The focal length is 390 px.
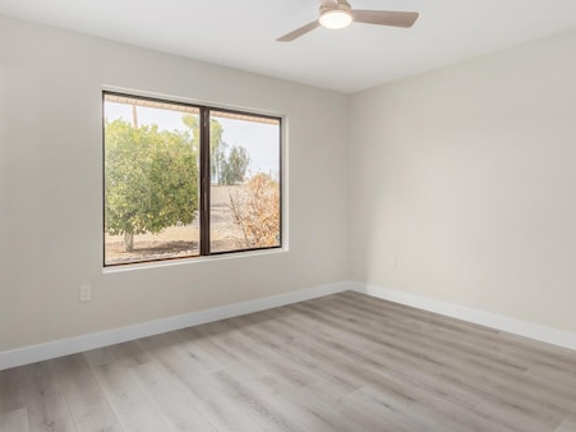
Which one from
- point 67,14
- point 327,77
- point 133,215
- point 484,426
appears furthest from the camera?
point 327,77

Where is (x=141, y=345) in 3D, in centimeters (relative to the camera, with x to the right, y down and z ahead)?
(-118, 104, 327)

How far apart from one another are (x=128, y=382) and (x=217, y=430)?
2.82ft

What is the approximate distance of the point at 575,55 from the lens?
2819 millimetres

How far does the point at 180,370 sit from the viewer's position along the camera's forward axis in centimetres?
282

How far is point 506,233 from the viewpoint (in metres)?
3.34

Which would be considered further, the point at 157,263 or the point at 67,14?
the point at 157,263

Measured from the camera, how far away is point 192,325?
3.70m

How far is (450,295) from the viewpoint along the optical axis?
150 inches

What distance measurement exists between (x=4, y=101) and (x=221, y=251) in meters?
2.13

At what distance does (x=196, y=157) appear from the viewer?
3816mm

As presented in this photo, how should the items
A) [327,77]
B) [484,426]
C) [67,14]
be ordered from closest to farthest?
[484,426], [67,14], [327,77]

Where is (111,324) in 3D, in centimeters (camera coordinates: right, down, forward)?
(-143, 87, 332)

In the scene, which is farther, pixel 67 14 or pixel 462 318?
pixel 462 318

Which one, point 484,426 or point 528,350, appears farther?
point 528,350

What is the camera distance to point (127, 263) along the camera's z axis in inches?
137

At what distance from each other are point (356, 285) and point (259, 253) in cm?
142

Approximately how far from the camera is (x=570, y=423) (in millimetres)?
2029

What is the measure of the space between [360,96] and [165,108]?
235 cm

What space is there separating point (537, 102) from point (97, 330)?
4.05 m

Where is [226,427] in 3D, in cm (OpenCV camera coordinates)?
(-32, 111, 213)

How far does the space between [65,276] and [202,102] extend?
1895mm

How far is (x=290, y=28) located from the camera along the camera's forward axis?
2953mm
